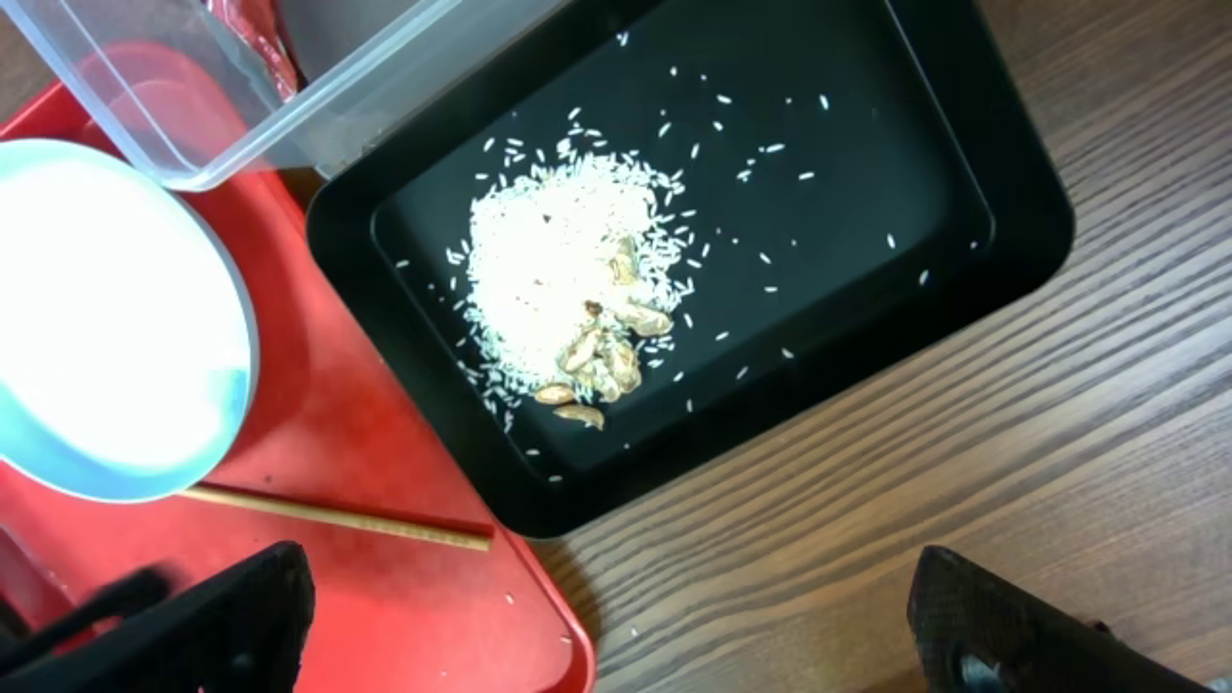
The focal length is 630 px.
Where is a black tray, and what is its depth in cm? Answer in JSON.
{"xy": [921, 151], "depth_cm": 26.7}
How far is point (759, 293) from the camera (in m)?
0.289
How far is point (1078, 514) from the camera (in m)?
0.302
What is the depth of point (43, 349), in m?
0.333
